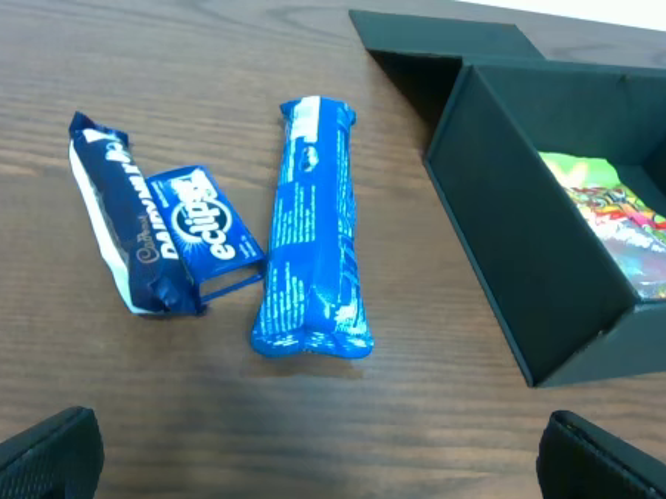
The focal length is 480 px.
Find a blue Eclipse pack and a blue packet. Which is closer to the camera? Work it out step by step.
Blue Eclipse pack: pixel (213, 238), depth ≈ 24.8 cm
Blue packet: pixel (310, 316), depth ≈ 22.1 cm
Compare the depths: 22.1 < 24.8
Answer: blue packet
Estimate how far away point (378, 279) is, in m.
0.278
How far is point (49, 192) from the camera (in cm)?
27.8
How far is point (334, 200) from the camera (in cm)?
25.2
